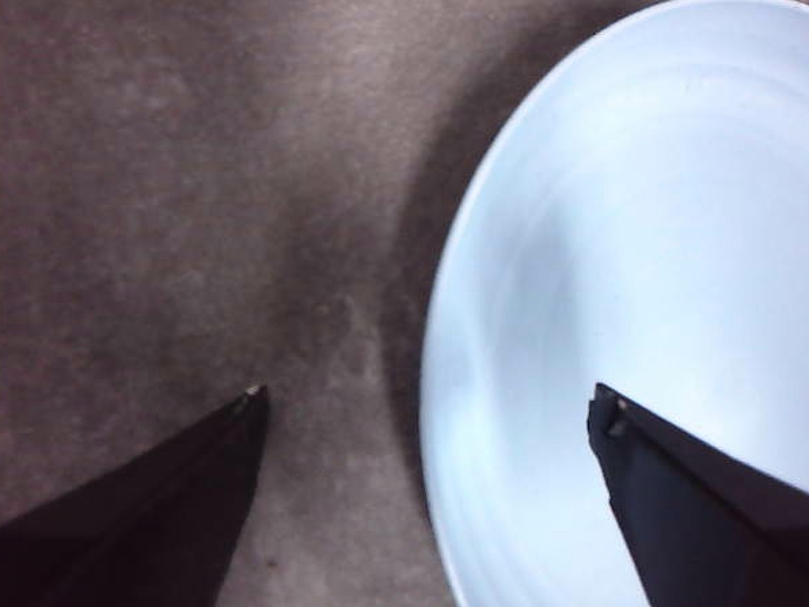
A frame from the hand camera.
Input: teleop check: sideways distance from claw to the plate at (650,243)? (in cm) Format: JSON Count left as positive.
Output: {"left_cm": -6.1}
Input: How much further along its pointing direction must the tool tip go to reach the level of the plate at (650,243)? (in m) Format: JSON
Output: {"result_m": 0.048}
